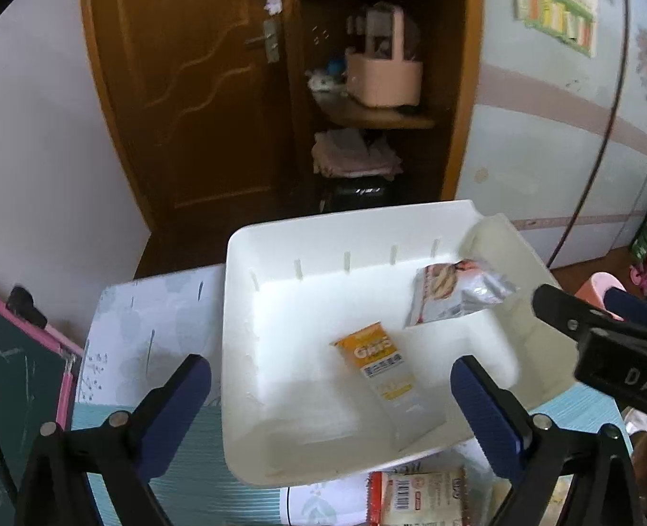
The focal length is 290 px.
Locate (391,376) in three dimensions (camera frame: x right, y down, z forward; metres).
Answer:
(0.061, 0.102, 0.246)

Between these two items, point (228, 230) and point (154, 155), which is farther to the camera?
point (228, 230)

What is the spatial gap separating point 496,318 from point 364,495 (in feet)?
0.806

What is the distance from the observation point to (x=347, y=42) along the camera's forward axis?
3.034 ft

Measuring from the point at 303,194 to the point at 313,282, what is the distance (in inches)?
44.54

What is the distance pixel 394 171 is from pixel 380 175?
0.051 m

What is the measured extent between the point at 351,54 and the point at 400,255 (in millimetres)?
767

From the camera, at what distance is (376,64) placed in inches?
25.20

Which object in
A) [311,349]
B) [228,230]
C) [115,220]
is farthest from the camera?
[228,230]

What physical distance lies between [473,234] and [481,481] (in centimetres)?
29.4

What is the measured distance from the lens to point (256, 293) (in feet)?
1.104

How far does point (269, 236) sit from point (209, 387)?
0.220 metres

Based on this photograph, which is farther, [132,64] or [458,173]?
[132,64]

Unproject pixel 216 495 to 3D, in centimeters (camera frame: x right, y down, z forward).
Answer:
(-9.6, 20.3, 18.5)

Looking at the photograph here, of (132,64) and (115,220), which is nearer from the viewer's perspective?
(132,64)

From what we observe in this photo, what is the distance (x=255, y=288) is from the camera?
337mm

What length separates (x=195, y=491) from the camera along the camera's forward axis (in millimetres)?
185

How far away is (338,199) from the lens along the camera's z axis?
1021 millimetres

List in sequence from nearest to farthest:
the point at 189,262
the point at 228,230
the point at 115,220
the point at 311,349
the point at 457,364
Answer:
the point at 457,364 < the point at 311,349 < the point at 115,220 < the point at 189,262 < the point at 228,230

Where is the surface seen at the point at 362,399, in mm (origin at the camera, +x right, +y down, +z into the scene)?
(36, 126, 249)

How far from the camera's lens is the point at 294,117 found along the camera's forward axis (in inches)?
44.86

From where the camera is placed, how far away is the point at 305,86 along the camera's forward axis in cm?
104.7

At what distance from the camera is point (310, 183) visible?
1.350 meters
